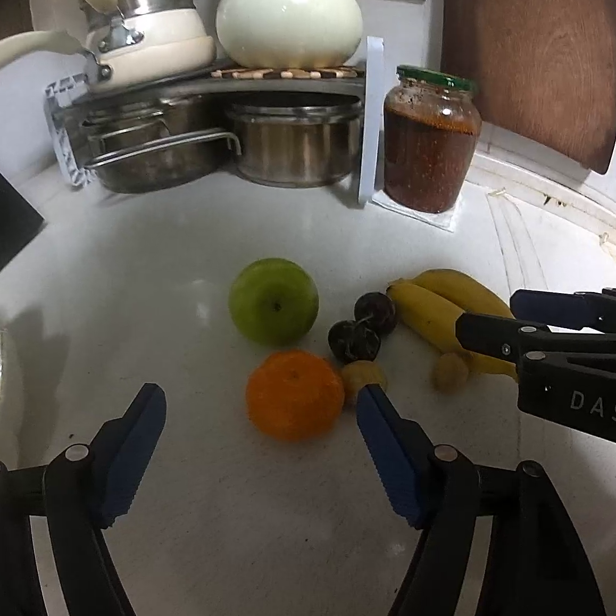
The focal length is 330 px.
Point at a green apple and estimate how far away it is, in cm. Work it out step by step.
Position in the image: (271, 296)
Edges: (229, 302), (318, 302)
Size in pixels = 318 - 229 = 89 px
Real size ≈ 4.8 cm
Distance = focal length * real size / size in pixels = 330 * 4.8 / 89 = 17.8 cm
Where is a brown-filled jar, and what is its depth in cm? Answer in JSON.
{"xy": [434, 121], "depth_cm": 22.4}
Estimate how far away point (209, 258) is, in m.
0.26
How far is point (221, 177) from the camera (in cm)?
37.7
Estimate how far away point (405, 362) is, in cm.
18.1
